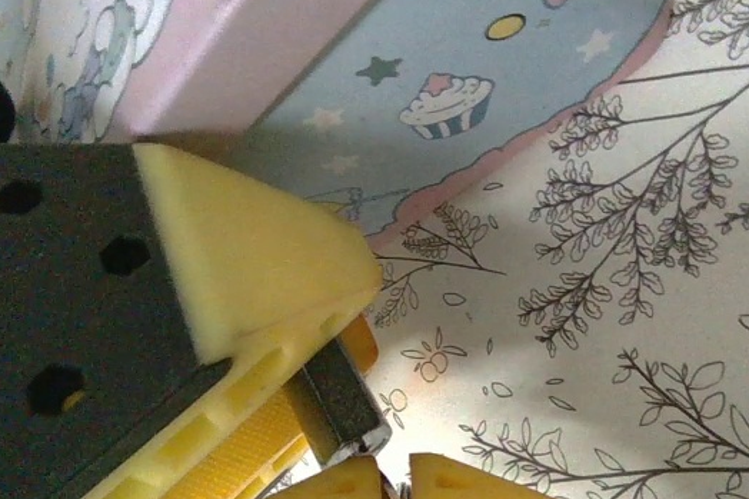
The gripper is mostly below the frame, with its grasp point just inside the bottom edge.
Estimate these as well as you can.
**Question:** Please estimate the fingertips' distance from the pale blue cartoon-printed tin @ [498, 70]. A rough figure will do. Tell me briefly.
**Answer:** My estimate: 7 cm.

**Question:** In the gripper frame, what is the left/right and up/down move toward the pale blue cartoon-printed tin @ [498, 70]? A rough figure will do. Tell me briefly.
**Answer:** Move the gripper 2 cm right and 6 cm up.

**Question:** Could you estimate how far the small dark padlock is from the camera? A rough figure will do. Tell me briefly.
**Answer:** It's about 9 cm away.

